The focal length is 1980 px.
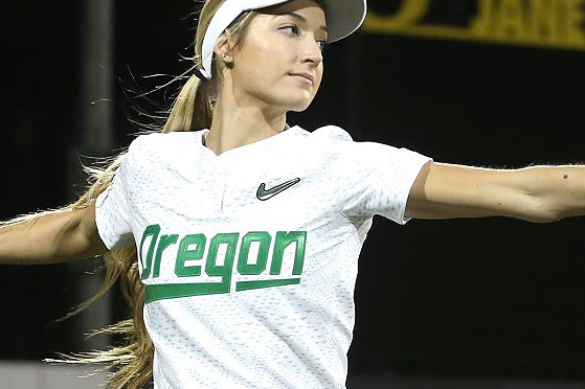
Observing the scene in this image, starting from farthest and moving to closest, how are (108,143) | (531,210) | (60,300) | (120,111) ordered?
(60,300), (120,111), (108,143), (531,210)

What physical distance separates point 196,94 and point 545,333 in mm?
20147

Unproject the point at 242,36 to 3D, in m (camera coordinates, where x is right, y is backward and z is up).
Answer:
(-0.11, -4.44, 0.35)

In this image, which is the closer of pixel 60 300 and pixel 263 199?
pixel 263 199

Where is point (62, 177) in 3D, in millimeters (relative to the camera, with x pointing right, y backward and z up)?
(-3904, -33659, 291)

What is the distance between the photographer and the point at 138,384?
15.7ft

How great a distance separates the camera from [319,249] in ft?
13.7

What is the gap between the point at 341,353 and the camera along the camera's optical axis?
14.0 ft

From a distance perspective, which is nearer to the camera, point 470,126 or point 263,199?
point 263,199

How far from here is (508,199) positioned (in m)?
4.07

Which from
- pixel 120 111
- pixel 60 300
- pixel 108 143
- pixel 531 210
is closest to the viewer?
pixel 531 210

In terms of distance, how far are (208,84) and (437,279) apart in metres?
19.3

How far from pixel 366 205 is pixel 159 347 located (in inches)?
21.9

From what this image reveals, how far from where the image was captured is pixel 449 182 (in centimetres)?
411

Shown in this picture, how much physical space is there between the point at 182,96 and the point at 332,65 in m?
14.9

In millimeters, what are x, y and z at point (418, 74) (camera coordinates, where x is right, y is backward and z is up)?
(1493, -23596, 1422)

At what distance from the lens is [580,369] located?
81.1 ft

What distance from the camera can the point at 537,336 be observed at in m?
24.5

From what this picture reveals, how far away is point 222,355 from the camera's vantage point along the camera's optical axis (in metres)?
4.16

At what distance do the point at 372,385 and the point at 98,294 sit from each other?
459 inches

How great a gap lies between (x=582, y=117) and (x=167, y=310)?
20345mm

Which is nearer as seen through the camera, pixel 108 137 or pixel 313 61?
pixel 313 61

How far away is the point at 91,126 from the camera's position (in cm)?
1744
